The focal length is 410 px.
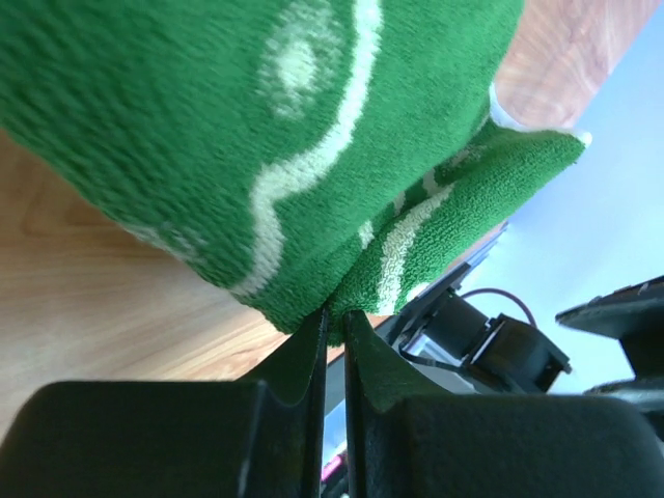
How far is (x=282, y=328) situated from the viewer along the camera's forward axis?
0.386 ft

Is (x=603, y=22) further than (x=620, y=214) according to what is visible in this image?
No

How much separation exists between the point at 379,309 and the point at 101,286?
0.080 meters

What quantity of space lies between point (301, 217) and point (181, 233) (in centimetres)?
2.9

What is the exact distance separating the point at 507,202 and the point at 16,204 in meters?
0.138

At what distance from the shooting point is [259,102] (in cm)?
6.9

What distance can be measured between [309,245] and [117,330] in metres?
0.052

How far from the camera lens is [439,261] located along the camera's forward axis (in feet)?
0.453

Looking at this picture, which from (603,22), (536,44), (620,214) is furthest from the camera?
(620,214)

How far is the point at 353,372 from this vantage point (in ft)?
0.268

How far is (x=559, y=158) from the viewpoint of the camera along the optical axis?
146 millimetres

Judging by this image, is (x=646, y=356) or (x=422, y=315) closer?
(x=646, y=356)

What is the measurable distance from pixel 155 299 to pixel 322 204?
0.163 ft

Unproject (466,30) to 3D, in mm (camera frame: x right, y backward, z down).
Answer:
(34, -109, -60)

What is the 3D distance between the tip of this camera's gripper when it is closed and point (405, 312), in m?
0.274

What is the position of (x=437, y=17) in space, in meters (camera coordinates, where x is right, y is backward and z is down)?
(0.024, -0.097, -0.057)

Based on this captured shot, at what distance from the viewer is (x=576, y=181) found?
0.636 meters

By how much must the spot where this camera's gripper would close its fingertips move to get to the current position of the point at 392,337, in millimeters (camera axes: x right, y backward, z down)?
(56, -268, 68)

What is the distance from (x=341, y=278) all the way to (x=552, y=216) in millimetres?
651

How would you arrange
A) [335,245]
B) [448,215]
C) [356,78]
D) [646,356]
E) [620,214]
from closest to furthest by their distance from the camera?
[356,78], [335,245], [448,215], [646,356], [620,214]

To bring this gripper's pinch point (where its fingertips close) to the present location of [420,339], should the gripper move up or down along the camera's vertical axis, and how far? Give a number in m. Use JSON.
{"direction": "down", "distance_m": 0.082}

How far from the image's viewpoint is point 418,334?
18.53 inches

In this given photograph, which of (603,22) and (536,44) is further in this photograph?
(603,22)

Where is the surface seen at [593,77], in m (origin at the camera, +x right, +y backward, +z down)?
(0.280, -0.439, -0.192)

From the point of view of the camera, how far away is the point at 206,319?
128mm

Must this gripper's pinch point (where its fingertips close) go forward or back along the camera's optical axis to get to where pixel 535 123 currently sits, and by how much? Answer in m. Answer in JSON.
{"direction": "forward", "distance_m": 0.205}

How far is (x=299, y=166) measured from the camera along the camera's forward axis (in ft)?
0.274
